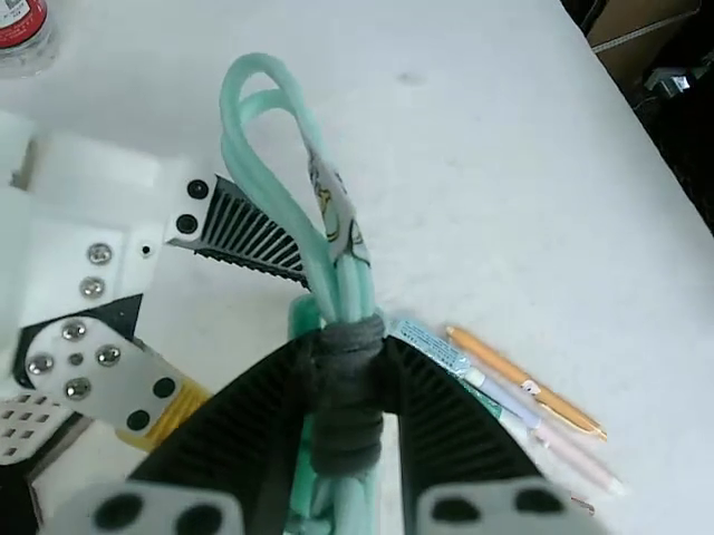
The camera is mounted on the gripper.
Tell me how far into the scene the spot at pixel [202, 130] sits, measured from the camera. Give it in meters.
0.334 m

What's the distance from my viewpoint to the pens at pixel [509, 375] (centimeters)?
33.9 cm

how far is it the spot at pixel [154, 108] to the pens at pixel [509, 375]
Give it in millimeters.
293 mm

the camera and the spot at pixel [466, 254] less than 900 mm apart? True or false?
True

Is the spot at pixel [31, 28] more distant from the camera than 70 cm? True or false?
False

